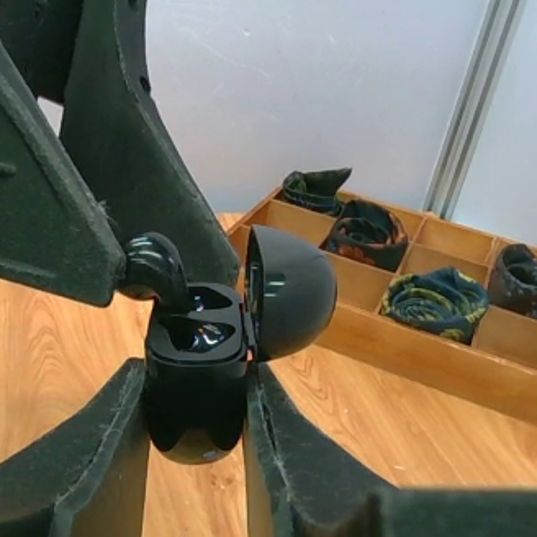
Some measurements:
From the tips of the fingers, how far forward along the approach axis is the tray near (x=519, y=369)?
205 mm
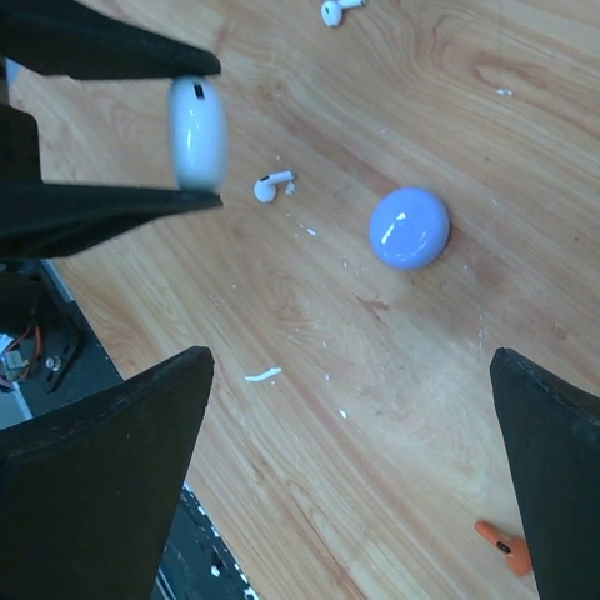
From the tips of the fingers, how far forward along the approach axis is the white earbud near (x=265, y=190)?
207 mm
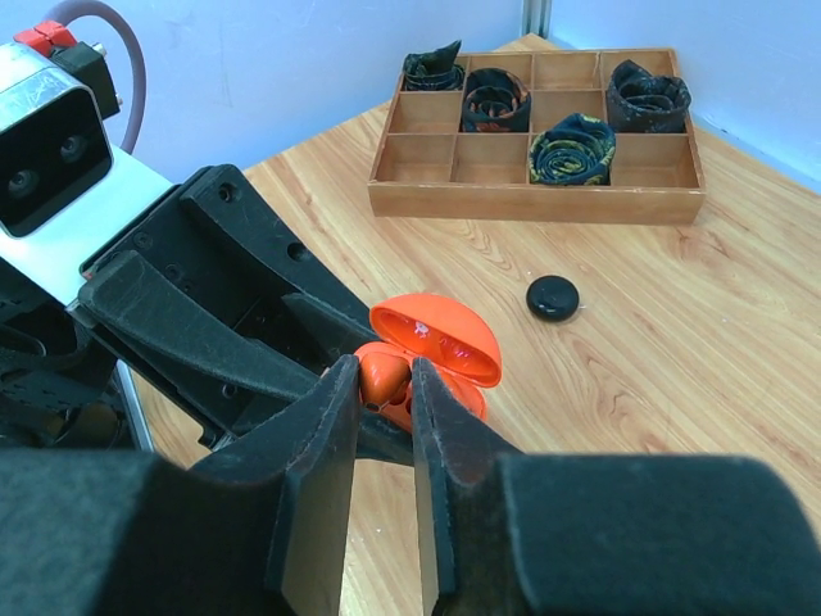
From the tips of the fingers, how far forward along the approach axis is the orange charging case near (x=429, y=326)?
17 mm
